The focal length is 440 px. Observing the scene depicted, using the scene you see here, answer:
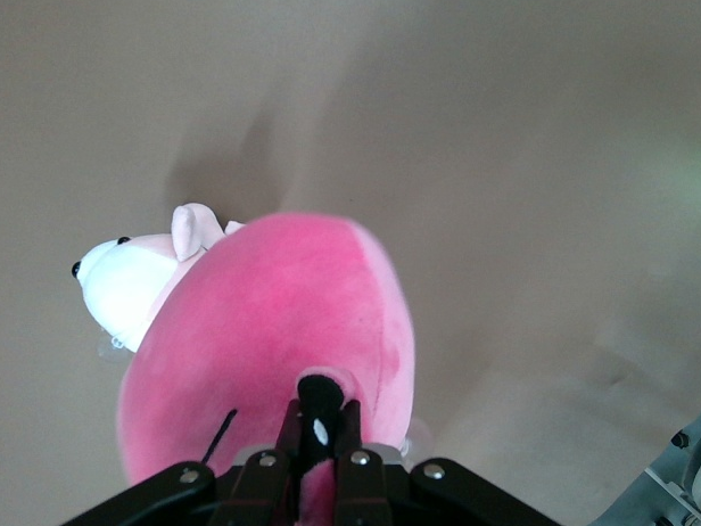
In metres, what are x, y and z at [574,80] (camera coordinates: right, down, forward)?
(0.242, -0.198, 0.471)

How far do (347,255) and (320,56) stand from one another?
13.13 inches

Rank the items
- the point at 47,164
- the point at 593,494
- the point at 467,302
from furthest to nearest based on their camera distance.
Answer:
the point at 593,494
the point at 467,302
the point at 47,164

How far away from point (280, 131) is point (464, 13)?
0.726ft

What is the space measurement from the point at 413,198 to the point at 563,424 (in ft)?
1.401

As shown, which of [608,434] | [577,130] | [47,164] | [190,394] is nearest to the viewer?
[190,394]

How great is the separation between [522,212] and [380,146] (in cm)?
19.0

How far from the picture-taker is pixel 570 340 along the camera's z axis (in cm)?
59.7

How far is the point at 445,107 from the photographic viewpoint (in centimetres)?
47.1

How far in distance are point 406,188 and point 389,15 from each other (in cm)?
17.6

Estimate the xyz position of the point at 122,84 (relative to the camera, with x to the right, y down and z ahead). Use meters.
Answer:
(-0.227, -0.177, 0.436)

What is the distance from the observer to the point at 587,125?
1.610 feet

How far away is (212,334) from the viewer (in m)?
0.170

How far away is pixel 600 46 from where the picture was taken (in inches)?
18.13

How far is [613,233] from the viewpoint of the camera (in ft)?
1.784

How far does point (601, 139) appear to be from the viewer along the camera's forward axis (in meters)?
0.498

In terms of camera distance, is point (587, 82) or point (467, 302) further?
point (467, 302)

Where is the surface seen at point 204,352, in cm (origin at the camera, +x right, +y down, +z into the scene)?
(-5.6, 3.4, 16.8)

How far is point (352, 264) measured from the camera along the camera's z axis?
0.586 feet

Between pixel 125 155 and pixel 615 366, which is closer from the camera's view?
pixel 125 155

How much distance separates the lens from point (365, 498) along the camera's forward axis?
0.310 feet

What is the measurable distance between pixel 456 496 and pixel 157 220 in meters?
0.467

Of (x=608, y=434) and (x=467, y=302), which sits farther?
(x=608, y=434)
